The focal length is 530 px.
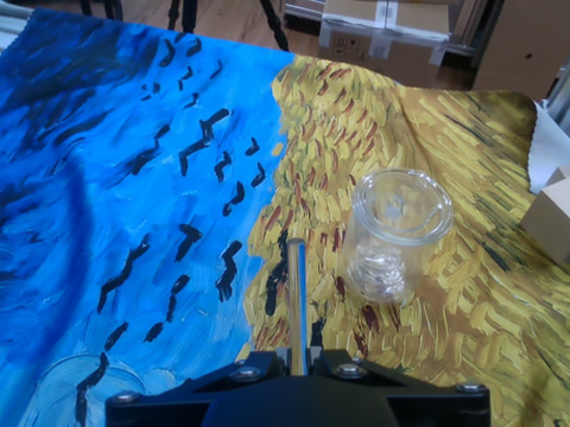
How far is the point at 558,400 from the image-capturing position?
45.6cm

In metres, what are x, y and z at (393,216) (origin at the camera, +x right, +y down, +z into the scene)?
(0.093, 0.003, 0.457)

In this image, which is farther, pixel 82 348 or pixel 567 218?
pixel 567 218

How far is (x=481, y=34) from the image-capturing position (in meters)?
1.945

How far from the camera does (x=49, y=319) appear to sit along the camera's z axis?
1.547 ft

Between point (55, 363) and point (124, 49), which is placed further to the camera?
point (124, 49)

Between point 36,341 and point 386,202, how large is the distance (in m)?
0.316

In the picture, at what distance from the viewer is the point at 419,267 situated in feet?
1.524

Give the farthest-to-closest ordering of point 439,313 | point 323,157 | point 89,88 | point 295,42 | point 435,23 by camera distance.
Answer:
point 295,42
point 435,23
point 89,88
point 323,157
point 439,313

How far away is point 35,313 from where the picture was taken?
474mm

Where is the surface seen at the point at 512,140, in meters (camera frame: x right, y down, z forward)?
(0.281, -0.090, 0.653)

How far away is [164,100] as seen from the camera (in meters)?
0.653

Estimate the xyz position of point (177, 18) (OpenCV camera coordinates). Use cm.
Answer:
(-28.9, -52.8, 146.4)

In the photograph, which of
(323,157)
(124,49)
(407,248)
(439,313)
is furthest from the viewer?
(124,49)

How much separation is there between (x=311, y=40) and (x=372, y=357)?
1.841 metres

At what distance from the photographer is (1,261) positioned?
19.81 inches

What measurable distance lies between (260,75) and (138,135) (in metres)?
0.179

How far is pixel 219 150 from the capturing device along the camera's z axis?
2.002ft

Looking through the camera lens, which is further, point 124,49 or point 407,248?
point 124,49

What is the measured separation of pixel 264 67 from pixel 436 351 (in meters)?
0.420

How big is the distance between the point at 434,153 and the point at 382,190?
20.3cm

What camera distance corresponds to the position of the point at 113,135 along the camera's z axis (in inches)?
24.08

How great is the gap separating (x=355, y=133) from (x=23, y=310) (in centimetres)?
39.6
